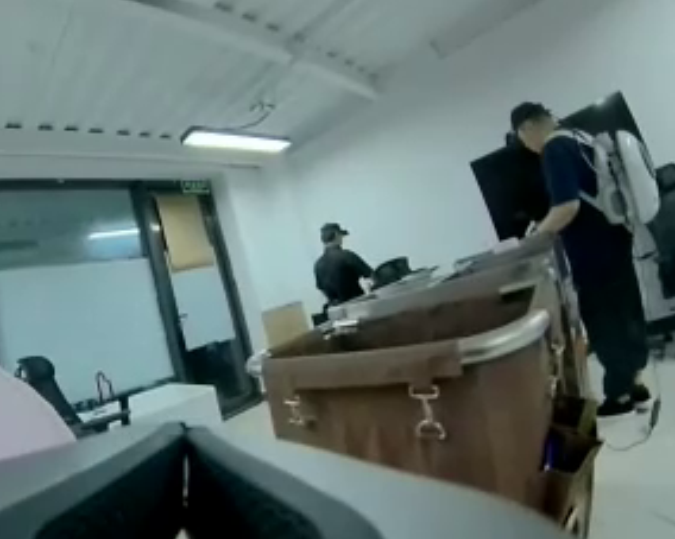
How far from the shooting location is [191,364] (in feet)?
10.826

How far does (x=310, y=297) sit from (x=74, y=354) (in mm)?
2576

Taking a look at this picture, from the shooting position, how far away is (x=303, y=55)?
254.3 cm

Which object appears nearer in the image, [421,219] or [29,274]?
[29,274]

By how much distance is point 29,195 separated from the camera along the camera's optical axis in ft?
7.404

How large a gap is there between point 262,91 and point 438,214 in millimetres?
1975

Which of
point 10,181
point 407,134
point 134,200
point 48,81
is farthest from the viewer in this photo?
point 407,134

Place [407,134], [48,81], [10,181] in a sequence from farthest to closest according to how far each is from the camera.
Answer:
[407,134] → [10,181] → [48,81]

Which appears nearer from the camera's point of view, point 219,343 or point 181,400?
point 181,400

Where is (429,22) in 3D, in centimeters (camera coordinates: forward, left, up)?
(294.5, -95.4, 210.8)

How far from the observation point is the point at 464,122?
3.306 m

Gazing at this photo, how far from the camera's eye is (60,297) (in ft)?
7.747

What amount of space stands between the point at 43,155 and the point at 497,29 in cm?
414.1

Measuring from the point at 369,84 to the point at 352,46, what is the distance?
0.567 metres

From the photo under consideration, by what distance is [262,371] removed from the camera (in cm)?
51.7

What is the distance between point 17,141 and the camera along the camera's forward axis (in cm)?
191.5

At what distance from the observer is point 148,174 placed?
320.8cm

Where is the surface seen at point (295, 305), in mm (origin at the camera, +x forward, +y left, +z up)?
(4043, 446, -398)

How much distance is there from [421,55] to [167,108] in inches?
98.59

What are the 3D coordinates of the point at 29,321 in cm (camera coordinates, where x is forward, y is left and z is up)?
(211.3, 235.8, -48.2)

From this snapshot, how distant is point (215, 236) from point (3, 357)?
2.473 meters

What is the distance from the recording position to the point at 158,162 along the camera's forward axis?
309.4cm
